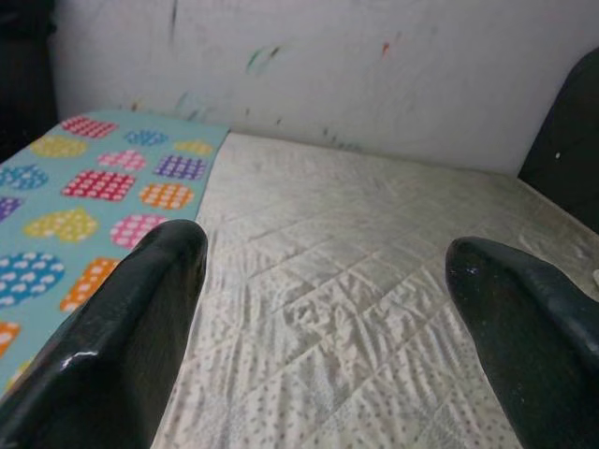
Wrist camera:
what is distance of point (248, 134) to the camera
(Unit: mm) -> around 1373 millimetres
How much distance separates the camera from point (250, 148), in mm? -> around 1235 millimetres
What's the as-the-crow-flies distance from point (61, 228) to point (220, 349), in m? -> around 0.408 metres
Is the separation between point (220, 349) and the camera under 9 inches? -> no
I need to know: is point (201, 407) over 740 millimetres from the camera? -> no
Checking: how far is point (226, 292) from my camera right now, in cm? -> around 64.2 centimetres
